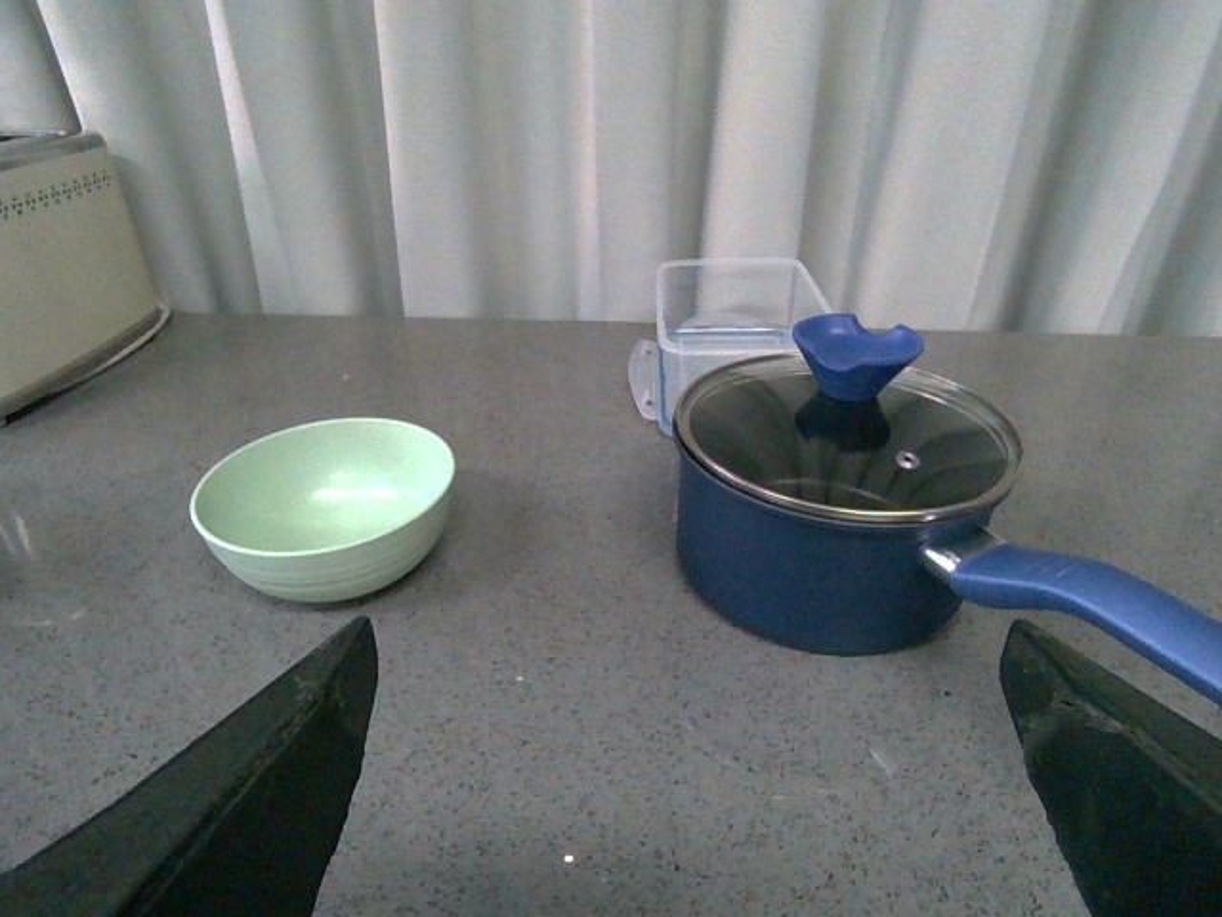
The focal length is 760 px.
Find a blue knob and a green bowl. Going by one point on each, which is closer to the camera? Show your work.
Blue knob: pixel (854, 362), depth: about 35.3 cm
Green bowl: pixel (319, 511), depth: about 45.7 cm
Compare the depths: 35.3 < 45.7
Closer: blue knob
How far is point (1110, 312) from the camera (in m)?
0.750
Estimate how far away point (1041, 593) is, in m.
0.284
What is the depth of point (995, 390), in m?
0.640
